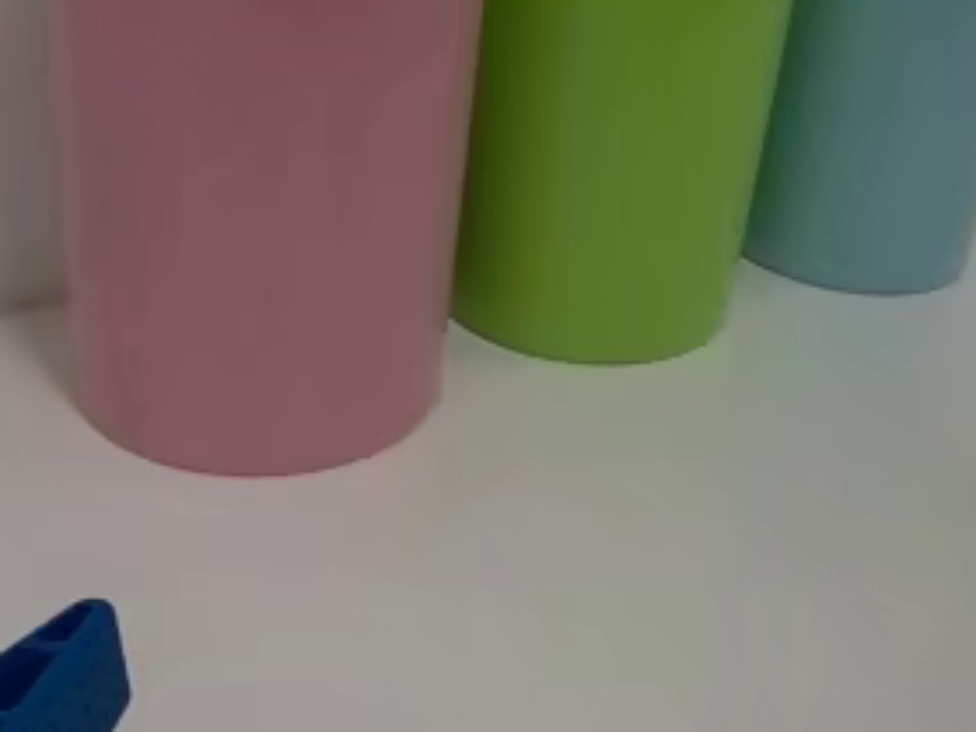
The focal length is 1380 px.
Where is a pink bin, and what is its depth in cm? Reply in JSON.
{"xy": [264, 82], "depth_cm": 44.0}
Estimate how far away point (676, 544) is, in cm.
50.2
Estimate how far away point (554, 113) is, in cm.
56.2
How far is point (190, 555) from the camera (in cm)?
46.1
